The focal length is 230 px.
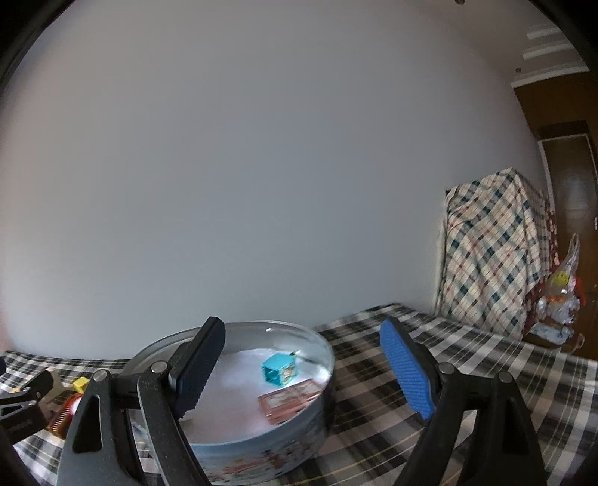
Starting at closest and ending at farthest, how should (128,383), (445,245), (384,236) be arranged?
(128,383), (384,236), (445,245)

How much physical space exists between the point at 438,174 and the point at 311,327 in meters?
0.56

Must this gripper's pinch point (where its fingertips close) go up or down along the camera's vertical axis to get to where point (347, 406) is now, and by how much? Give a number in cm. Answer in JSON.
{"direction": "down", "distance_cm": 13.3}

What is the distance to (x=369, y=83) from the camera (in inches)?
17.53

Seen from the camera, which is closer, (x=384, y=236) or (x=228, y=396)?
(x=228, y=396)

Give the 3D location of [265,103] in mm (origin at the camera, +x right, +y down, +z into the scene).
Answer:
(-70, -303, 377)

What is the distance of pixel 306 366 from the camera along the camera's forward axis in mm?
301

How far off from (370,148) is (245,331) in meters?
0.46

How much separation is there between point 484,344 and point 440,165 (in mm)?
538

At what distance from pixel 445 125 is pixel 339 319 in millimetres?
720

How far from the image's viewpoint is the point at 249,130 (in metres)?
0.38

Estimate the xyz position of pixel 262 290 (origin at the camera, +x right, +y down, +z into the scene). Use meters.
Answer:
(-0.071, 0.061, 0.414)

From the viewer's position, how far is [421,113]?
1.724ft

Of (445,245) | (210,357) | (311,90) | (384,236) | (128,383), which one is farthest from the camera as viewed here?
(445,245)

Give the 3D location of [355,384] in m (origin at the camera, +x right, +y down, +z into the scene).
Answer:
(0.069, 0.163, 0.257)

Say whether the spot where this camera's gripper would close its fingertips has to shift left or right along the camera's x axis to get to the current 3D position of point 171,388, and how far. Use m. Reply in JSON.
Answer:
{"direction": "left", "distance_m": 0.046}

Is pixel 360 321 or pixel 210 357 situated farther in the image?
pixel 360 321

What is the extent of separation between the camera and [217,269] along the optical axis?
15.13 inches

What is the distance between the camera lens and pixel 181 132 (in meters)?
0.33

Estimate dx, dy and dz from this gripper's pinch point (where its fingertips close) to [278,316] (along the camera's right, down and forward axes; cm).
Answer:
(-4.5, 7.7, 30.0)

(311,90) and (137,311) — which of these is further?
(311,90)

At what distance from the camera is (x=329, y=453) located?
15.2cm

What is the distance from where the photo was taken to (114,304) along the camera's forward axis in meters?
0.32

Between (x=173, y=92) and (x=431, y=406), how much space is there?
529 mm

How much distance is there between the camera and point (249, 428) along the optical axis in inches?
7.38

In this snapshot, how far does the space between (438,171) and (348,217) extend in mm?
370

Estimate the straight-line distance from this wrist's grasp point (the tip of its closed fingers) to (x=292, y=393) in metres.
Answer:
0.15
